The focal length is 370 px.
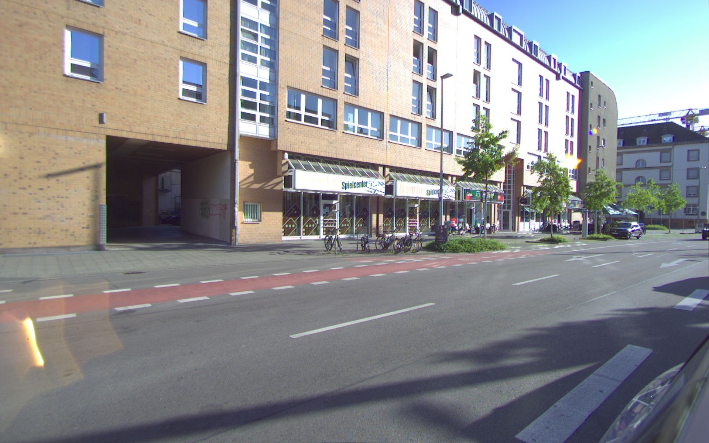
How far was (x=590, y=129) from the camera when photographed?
153 ft

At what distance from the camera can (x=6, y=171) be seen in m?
12.3

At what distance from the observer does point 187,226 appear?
74.0ft

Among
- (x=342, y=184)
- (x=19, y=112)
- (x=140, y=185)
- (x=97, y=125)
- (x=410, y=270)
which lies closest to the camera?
(x=410, y=270)

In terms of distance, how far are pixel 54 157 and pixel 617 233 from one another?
138ft

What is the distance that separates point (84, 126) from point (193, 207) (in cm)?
852

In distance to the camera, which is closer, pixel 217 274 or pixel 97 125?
pixel 217 274

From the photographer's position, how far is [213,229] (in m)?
19.1

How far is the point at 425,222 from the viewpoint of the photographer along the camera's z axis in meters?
28.1

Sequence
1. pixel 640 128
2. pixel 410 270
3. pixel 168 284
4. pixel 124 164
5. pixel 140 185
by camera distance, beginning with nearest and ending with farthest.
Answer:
pixel 168 284 < pixel 410 270 < pixel 124 164 < pixel 140 185 < pixel 640 128

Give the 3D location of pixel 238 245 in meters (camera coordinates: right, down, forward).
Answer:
(-5.17, 1.27, 17.00)

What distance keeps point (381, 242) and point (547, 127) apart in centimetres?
3184

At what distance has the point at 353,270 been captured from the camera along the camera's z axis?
427 inches

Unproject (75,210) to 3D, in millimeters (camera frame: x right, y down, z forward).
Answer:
(-10098, -252, 13512)

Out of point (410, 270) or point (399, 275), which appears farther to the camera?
point (410, 270)

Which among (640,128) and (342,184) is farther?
(640,128)

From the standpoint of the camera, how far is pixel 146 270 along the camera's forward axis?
1074 centimetres

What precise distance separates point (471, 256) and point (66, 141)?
52.7 ft

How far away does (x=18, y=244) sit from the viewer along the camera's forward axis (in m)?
12.5

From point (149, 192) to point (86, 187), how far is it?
58.0ft

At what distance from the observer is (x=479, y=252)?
1754cm

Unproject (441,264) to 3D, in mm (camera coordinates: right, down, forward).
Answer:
(3056, 1535, 12288)

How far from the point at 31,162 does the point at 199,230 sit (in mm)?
8871
